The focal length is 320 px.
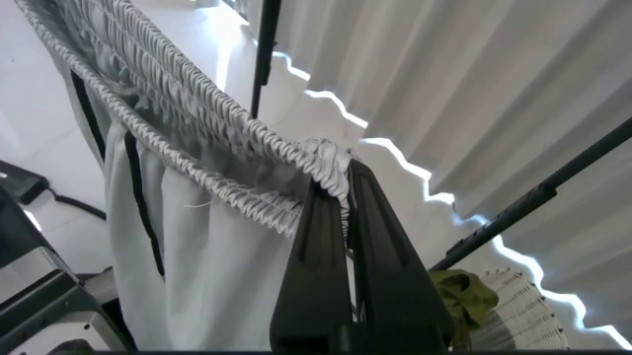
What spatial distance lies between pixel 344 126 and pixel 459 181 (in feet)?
2.027

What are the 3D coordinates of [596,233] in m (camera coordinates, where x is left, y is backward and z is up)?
(-1.054, -1.165, -0.205)

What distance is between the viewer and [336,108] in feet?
5.681

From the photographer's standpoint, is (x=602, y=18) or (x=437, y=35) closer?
(x=602, y=18)

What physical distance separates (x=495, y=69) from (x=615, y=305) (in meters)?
1.031

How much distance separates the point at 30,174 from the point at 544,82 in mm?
1725

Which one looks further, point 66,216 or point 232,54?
point 232,54

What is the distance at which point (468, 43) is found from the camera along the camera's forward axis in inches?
46.03

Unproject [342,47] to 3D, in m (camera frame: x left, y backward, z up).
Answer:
(-0.148, -1.581, 0.644)

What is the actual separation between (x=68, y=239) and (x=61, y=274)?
665 mm

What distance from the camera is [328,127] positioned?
5.359ft

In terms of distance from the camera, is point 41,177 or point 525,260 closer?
point 41,177

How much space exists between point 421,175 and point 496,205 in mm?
358

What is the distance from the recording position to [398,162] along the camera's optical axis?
5.260ft

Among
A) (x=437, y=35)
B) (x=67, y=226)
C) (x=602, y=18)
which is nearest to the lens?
(x=602, y=18)

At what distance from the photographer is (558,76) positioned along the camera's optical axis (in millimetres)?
1001

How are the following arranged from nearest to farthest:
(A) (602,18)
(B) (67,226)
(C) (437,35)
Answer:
1. (A) (602,18)
2. (B) (67,226)
3. (C) (437,35)

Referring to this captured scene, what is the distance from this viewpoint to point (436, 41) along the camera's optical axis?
124.6cm

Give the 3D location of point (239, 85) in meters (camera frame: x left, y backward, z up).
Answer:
(0.376, -1.659, 0.480)

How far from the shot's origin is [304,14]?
5.362ft

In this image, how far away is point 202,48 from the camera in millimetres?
1763

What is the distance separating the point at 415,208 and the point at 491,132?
0.451m

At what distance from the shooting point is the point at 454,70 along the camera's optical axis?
125.0 centimetres
